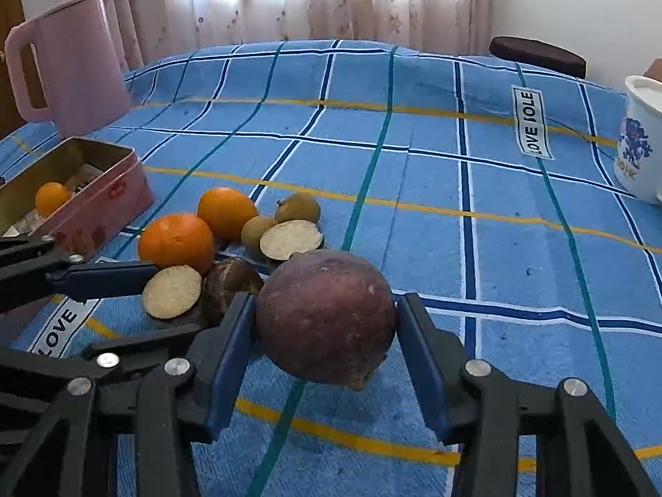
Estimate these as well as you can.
The span of the dark brown rough-skinned fruit seen at (x=325, y=312) from edge to edge is 0.046 m.
